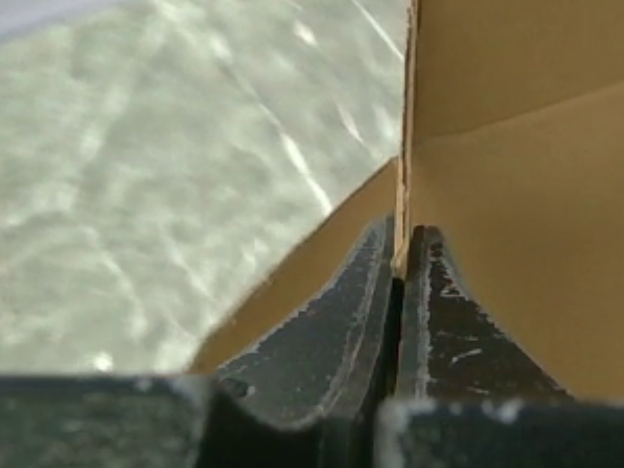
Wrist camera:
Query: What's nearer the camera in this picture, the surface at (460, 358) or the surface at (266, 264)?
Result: The surface at (460, 358).
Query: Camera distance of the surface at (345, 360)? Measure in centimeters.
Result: 8.8 cm.
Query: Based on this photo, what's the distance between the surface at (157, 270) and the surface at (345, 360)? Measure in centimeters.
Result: 42.5 cm.
